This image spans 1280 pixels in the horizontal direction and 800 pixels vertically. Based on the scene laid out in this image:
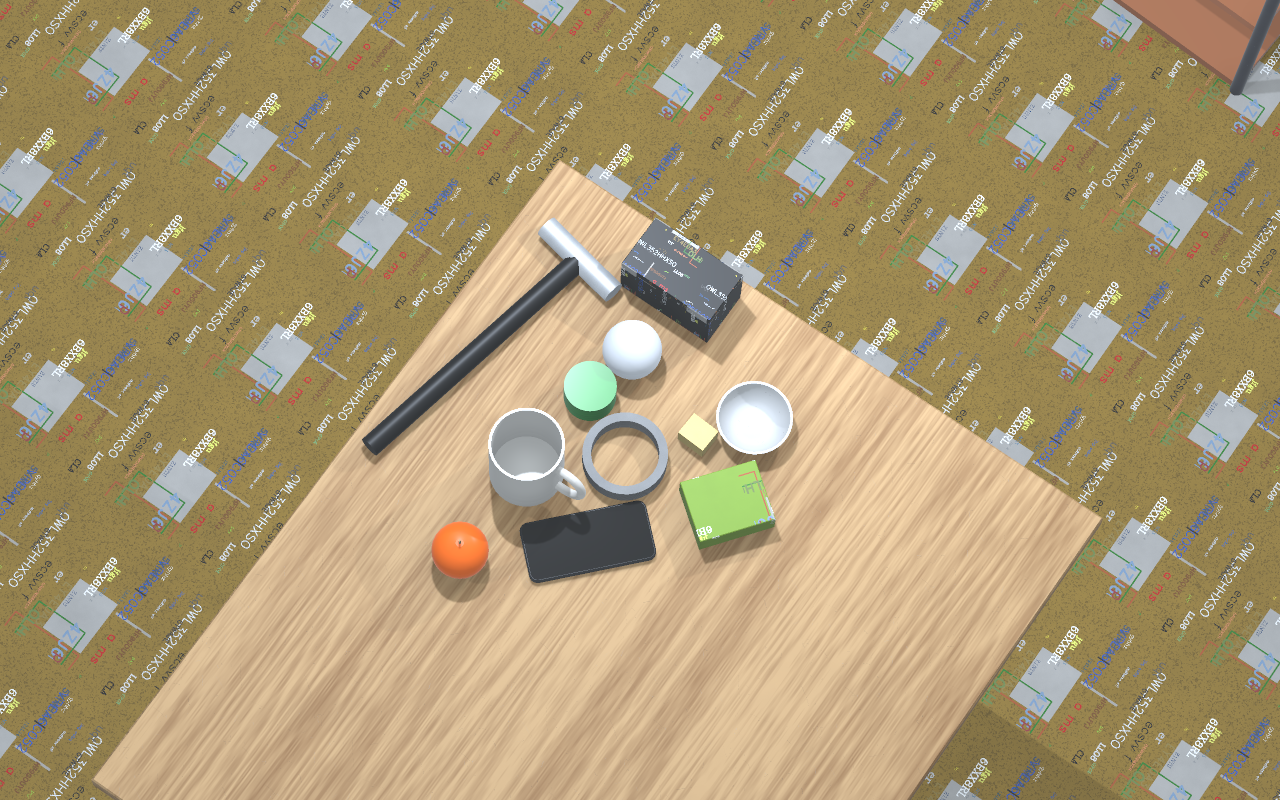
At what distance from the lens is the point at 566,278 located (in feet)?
15.929

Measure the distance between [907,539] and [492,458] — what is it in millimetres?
476

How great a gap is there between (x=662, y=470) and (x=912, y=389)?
88.3 cm

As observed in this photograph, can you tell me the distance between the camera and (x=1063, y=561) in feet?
15.718

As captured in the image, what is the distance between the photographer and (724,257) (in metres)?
5.650

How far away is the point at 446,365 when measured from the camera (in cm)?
482.1

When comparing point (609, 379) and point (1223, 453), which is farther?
point (1223, 453)

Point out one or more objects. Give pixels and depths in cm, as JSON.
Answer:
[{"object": "cylinder", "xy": [590, 390], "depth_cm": 480.1}, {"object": "bowl", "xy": [754, 417], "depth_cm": 482.9}]

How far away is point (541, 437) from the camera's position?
189.28 inches

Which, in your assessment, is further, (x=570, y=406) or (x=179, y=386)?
(x=179, y=386)

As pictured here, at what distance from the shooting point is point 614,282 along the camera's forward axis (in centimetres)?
485.2

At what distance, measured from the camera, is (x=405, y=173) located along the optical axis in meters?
5.675

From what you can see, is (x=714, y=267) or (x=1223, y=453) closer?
(x=714, y=267)

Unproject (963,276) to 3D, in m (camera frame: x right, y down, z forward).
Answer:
(0.424, -0.162, 5.651)

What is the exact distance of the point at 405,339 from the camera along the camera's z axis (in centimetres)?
560.4

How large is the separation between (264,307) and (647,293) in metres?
0.918

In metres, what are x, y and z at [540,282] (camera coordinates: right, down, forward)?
(-0.112, -0.132, 4.853)

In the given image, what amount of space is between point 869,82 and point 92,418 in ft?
3.670
